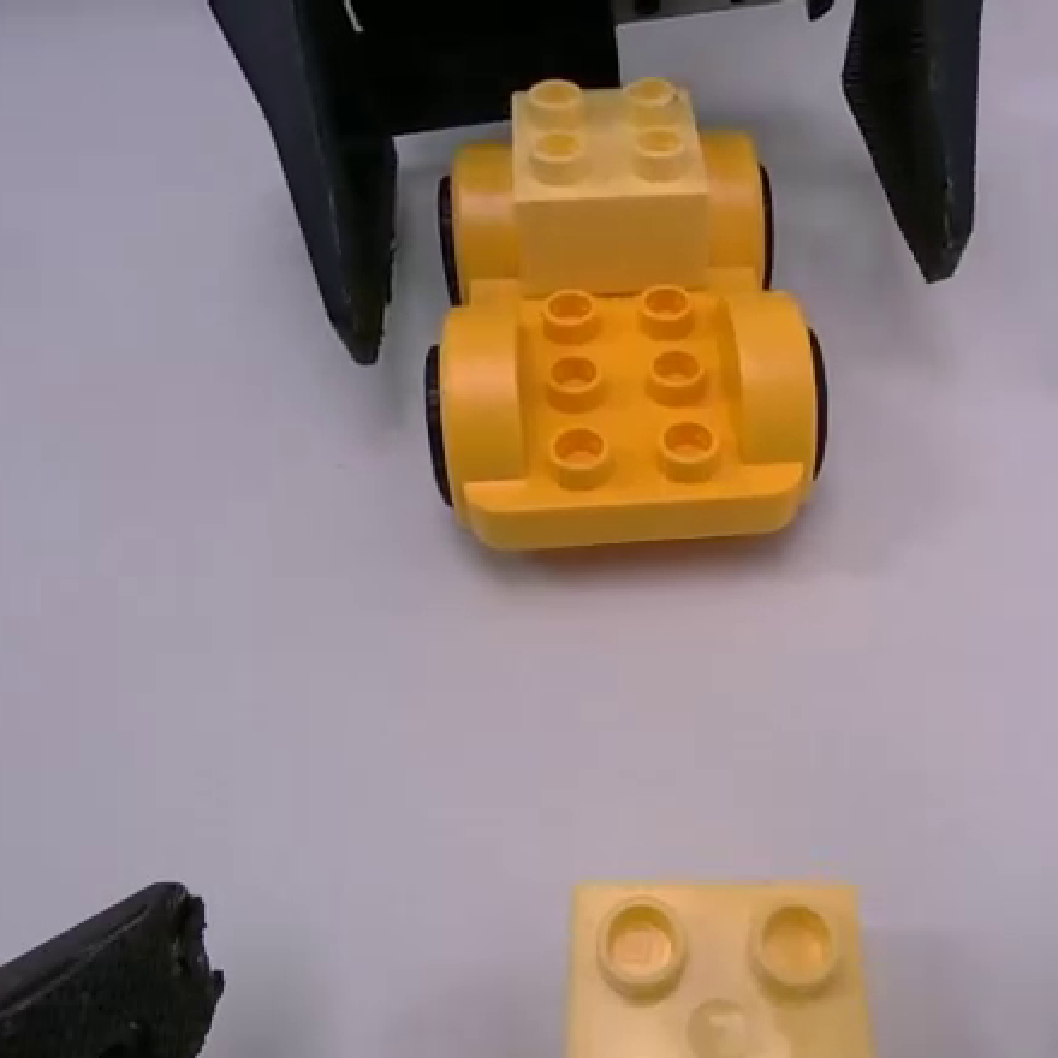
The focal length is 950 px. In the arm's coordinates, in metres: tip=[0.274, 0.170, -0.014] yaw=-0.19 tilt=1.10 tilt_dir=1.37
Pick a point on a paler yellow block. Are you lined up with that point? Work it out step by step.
Paler yellow block: at (717, 1015)
Going straight down, the gripper lands at: (665, 948)
Gap right in the image ≈ 0.005 m
Gap up in the image ≈ -0.007 m
Image right, in the arm's axes = (cos(yaw), sin(yaw)) = (cos(-0.19), sin(-0.19)) = (0.982, -0.189)
Image up, in the arm's axes = (-sin(yaw), cos(yaw)) = (0.189, 0.982)
Move = gap right * image right + gap up * image up = 0.005 * (0.982, -0.189) + (-0.007) * (0.189, 0.982) = (0.004, -0.008) m
New position = tip + move = (0.274, 0.170) + (0.004, -0.008) = (0.278, 0.162) m
Distance to move = sqrt(0.004^2 + (-0.008)^2) = 0.009 m
Lined up (within 0.02 m)? 0.009 < 0.02, so yes
